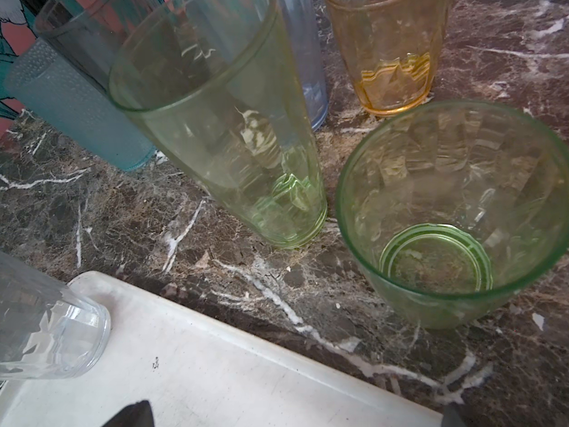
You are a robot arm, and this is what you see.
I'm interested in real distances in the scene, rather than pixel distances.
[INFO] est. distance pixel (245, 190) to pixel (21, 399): 27.2 cm
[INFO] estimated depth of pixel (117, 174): 36.6 cm
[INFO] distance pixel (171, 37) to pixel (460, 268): 20.2 cm
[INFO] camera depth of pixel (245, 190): 16.6 cm
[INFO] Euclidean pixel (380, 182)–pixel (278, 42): 7.6 cm
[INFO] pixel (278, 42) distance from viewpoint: 13.1 cm
